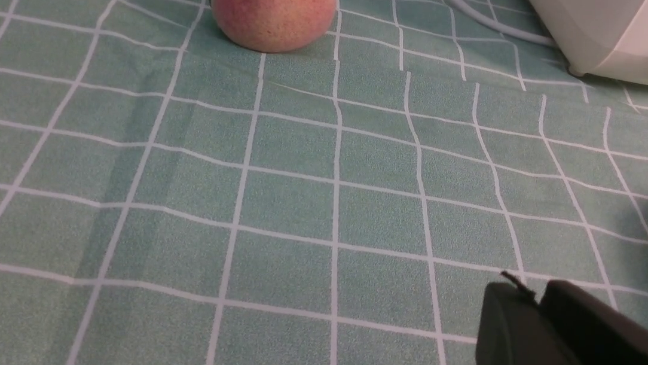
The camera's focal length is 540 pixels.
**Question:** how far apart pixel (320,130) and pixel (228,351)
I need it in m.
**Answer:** 0.143

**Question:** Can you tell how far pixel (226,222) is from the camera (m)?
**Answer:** 0.248

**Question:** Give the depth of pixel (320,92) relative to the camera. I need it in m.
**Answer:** 0.333

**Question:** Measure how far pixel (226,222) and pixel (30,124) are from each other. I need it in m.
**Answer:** 0.102

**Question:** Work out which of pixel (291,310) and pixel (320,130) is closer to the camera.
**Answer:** pixel (291,310)

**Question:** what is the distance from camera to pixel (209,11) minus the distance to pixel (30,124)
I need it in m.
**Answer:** 0.102

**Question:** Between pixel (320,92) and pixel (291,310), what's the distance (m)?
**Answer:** 0.152

